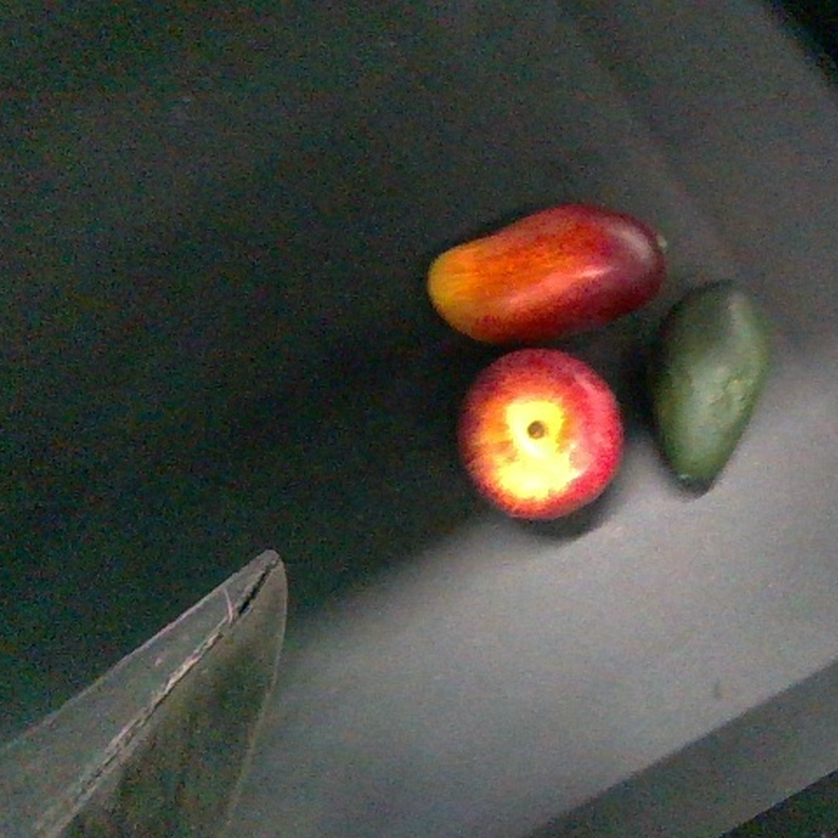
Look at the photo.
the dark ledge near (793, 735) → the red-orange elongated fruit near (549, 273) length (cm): 24.6
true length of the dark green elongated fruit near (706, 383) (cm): 9.1
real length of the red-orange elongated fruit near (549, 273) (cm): 11.8
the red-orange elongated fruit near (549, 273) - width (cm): 6.2
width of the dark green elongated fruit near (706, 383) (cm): 5.2
